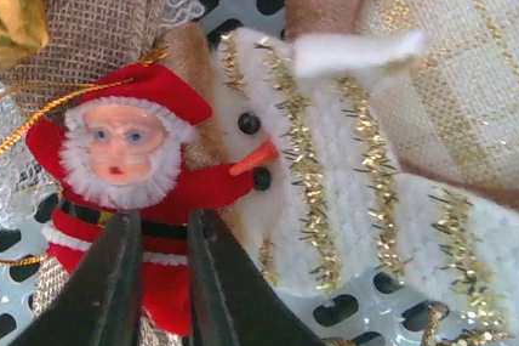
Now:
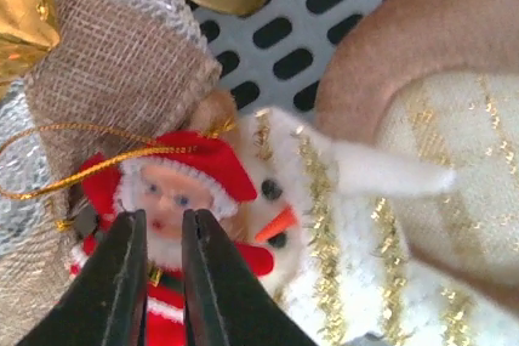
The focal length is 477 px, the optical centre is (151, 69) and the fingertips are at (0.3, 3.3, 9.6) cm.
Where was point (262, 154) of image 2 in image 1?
[233, 82]
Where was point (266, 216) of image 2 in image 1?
[244, 150]
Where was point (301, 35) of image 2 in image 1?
out of view
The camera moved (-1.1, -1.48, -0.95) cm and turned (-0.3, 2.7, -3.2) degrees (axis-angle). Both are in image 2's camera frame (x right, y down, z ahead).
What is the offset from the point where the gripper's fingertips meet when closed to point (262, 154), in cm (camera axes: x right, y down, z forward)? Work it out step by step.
In image 1: (233, 82)
Lens distortion: small
Without the rotation = (233, 82) rotated by (0.3, -2.7, 3.2) degrees = (209, 83)
Disparity in y = 83 - 154 = -71 px
Pixels from centre = 83 - 69 = 14 px
Depth = (focal length * move down - pixels from centre * move ahead) / disparity = (477 * (-1.48) - 14 * (-0.95)) / (-71) = (-705.96 - (-13.3)) / (-71) = -692.66 / (-71) = 9.8 cm
Right of the camera = (x - centre x) * depth / focal length = (262 - 151) * 9.8 / 477 = 2.3 cm
Down from the camera = (y - centre y) * depth / focal length = (154 - 69) * 9.8 / 477 = 1.7 cm
Offset = (right, down, depth) - fingertips = (2.3, 1.7, 9.8) - (0.3, 3.3, 9.6) = (2.0, -1.6, 0.2) cm
Is that point where the fingertips would close? maybe
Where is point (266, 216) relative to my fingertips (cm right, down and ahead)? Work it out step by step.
In image 1: (244, 150)
Lens distortion: small
Without the rotation = (244, 150) rotated by (0.3, -2.7, 3.2) degrees = (216, 151)
Disparity in y = 151 - 216 = -65 px
Pixels from centre = 151 - 69 = 82 px
Depth = (focal length * move down - pixels from centre * move ahead) / disparity = (477 * (-1.48) - 82 * (-0.95)) / (-65) = (-705.96 - (-77.9)) / (-65) = -628.06 / (-65) = 9.7 cm
Right of the camera = (x - centre x) * depth / focal length = (266 - 151) * 9.7 / 477 = 2.3 cm
Down from the camera = (y - centre y) * depth / focal length = (216 - 69) * 9.7 / 477 = 3.0 cm
Offset = (right, down, depth) - fingertips = (2.3, 3.0, 9.7) - (0.3, 3.3, 9.6) = (2.0, -0.3, 0.1) cm
Is that point where the fingertips would close? maybe
